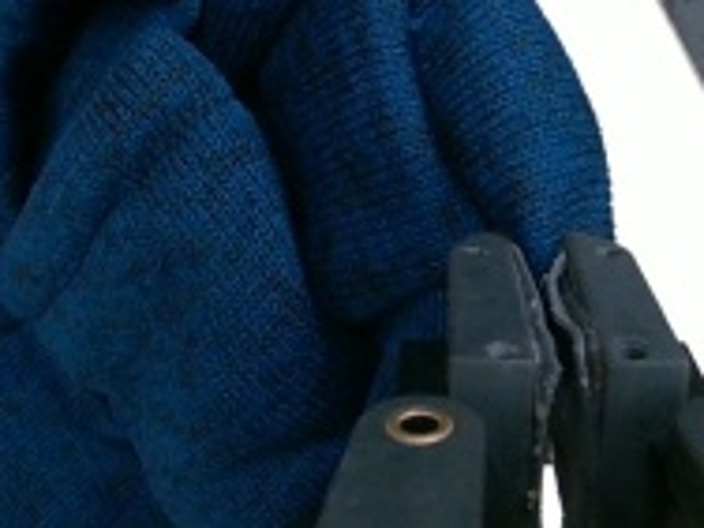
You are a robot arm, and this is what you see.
Query: Along the viewing direction, how far away is the point at <668, 402>?
Result: 2.9 in.
Query: What distance separates the point at <451, 50> from the camera?
Result: 4.9 in.
Query: depth from camera for the point at <73, 200>
Result: 5.3 in.
Query: I need the actual distance from the point at <357, 16> to the point at <668, 402>, not the on-screen one.
Result: 3.2 in.
Query: Tell me how far into the scene the point at <181, 189> sits, measured from the camera.
Result: 5.0 in.
Query: What is the depth value of the point at <353, 507>?
Result: 2.5 in.
